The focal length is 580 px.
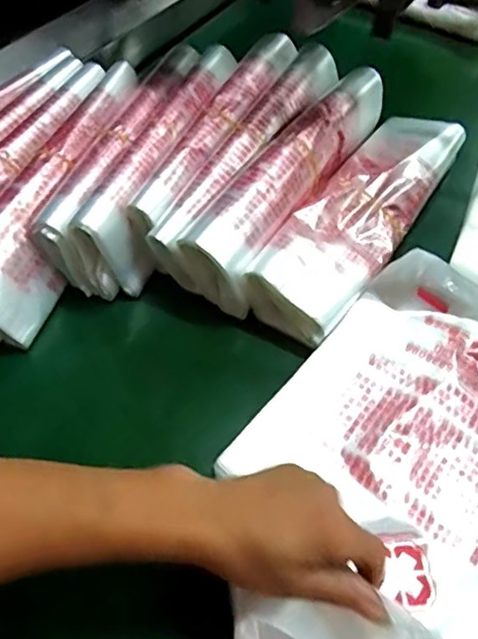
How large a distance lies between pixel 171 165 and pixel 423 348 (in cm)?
27.2

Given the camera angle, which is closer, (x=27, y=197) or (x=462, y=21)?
(x=27, y=197)

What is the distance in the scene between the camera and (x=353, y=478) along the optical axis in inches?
16.63

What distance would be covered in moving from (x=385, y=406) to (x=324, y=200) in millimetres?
206

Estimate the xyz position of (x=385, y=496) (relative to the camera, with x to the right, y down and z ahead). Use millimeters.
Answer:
(105, 126, 412)

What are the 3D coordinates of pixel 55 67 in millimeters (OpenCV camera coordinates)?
(-189, -259, 599)

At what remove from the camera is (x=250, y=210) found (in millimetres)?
500

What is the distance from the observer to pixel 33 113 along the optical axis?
558 millimetres

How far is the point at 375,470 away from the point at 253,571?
0.477ft

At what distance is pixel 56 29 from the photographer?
648mm

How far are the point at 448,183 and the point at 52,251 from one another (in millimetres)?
444

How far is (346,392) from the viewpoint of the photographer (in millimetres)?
463

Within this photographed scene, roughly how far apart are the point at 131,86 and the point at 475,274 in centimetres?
38.4

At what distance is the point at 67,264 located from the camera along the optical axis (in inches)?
19.76

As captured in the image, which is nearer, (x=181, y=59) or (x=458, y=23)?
(x=181, y=59)

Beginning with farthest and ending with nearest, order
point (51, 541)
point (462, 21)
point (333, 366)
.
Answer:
point (462, 21) > point (333, 366) > point (51, 541)

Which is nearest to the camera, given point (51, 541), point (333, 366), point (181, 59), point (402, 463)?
point (51, 541)

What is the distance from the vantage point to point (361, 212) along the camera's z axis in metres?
0.547

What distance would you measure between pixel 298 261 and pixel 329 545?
255 millimetres

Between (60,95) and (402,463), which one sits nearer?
(402,463)

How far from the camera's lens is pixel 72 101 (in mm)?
566

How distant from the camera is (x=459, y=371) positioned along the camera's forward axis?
0.456m

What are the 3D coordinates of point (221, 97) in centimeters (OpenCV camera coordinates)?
(-1.7, -22.0, 57.0)
